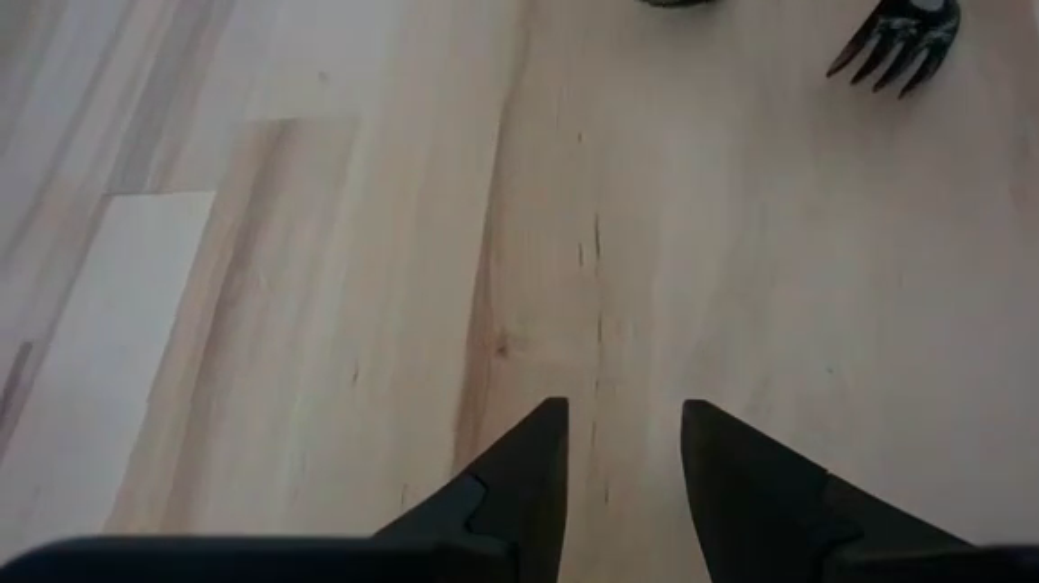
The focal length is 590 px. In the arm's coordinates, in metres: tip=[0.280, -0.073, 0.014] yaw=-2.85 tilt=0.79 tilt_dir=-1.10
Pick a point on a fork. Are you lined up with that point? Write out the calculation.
Fork: at (910, 26)
Spot straight below the gripper: (643, 455)
Offset right in the image ≈ 0.074 m
Offset up in the image ≈ 0.104 m
Image right, in the arm's axes = (cos(yaw), sin(yaw)) = (cos(-2.85), sin(-2.85)) = (-0.958, -0.287)
Image up, in the arm's axes = (-sin(yaw), cos(yaw)) = (0.287, -0.958)
Move = offset right × image right + offset up × image up = 0.074 × (-0.958, -0.287) + 0.104 × (0.287, -0.958) = (-0.041, -0.121) m
Target = tip + move = (0.280, -0.073) + (-0.041, -0.121) = (0.239, -0.194) m
Distance to move = √((-0.041)² + (-0.121)²) = 0.128 m
Lined up (within 0.02 m)? 0.128 ≥ 0.02, so no
